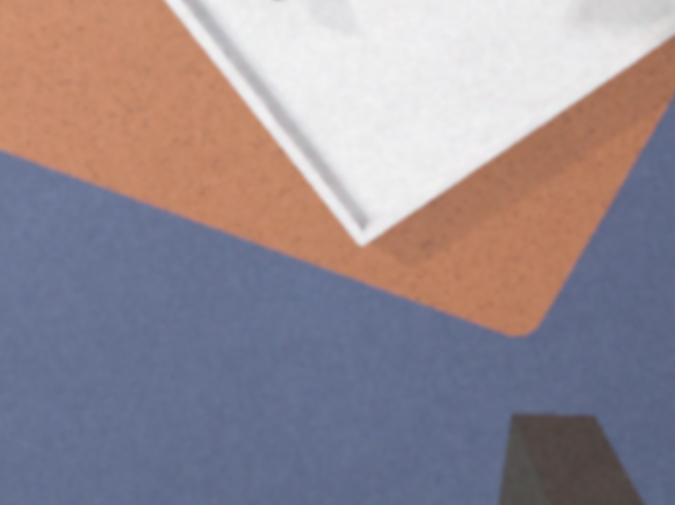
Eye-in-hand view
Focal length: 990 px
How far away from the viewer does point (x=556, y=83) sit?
0.423 metres
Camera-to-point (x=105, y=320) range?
0.457 metres
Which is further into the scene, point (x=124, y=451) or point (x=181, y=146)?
Point (x=124, y=451)
